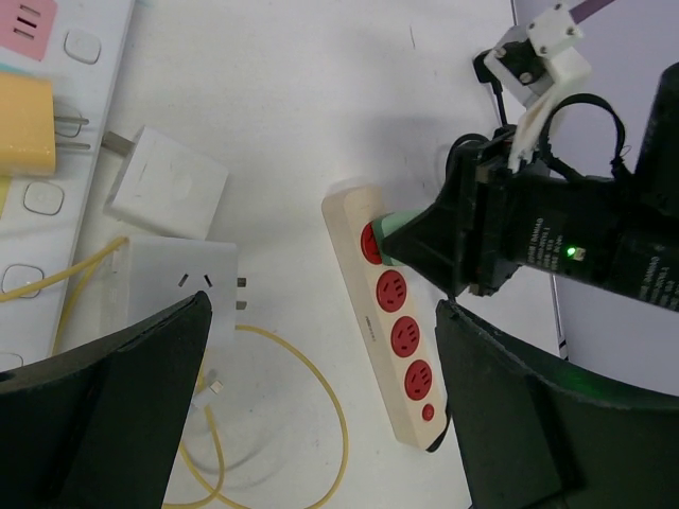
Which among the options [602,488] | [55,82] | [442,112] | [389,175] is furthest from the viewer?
[442,112]

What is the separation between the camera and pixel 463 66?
1.638ft

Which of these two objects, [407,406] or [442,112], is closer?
[407,406]

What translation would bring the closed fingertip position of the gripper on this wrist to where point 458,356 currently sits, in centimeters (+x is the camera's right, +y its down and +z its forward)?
(4.1, 1.1, -2.8)

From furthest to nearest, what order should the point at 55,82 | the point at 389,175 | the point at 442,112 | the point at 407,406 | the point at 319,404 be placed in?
1. the point at 442,112
2. the point at 389,175
3. the point at 407,406
4. the point at 319,404
5. the point at 55,82

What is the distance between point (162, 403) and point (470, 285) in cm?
21.0

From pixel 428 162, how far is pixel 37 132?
0.356 meters

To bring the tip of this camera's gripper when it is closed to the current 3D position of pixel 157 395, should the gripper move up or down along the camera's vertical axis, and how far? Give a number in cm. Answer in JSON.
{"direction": "down", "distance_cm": 1.9}

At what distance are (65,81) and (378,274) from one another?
248 mm

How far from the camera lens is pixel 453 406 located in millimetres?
126

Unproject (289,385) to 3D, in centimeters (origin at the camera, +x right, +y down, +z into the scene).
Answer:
(-3.9, 10.1, 32.7)

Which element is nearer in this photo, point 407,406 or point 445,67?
point 407,406

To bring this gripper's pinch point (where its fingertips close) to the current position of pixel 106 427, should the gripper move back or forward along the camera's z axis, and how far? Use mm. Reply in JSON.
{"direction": "back", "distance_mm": 64}

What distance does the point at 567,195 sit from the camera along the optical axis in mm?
229

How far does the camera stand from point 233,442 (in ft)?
0.969

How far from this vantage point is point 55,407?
7.0 centimetres

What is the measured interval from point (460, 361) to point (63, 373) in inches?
3.81

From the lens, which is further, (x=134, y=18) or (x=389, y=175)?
(x=389, y=175)

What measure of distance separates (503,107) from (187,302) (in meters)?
0.521

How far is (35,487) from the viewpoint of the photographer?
0.069 m

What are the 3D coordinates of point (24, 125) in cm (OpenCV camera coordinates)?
(-13.5, -5.7, 17.7)

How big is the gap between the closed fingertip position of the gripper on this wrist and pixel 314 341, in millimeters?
202

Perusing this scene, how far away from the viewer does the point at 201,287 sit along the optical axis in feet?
0.737

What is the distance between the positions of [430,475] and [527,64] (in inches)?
15.58

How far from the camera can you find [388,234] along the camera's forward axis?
0.334 metres

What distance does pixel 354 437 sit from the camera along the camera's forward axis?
368 mm

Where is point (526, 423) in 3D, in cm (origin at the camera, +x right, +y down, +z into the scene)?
(3.6, 3.1, 7.7)
